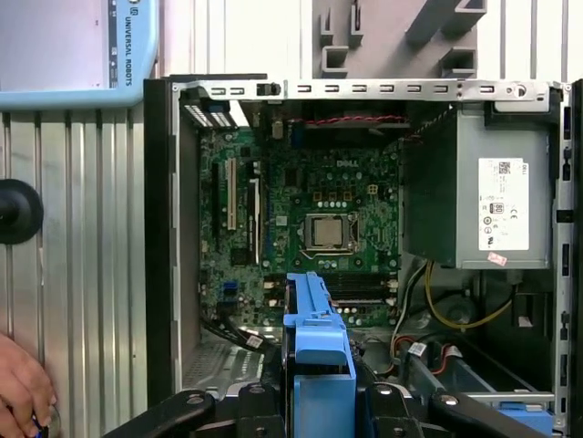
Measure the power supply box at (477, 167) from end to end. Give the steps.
Physical size: about 13.8 cm
Edge pixels: (477, 104), (477, 268)
Size in pixels = 268 - 104 = 164 px
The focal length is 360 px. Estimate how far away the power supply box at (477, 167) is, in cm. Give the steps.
Depth = focal length * physical size / size in pixels = 360 * 13.8 / 164 = 30.3 cm
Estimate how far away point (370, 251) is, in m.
0.444
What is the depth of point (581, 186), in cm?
28.9
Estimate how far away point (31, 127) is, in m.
0.460
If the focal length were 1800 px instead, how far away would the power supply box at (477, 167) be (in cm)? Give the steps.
Depth = focal length * physical size / size in pixels = 1800 * 13.8 / 164 = 151.5 cm
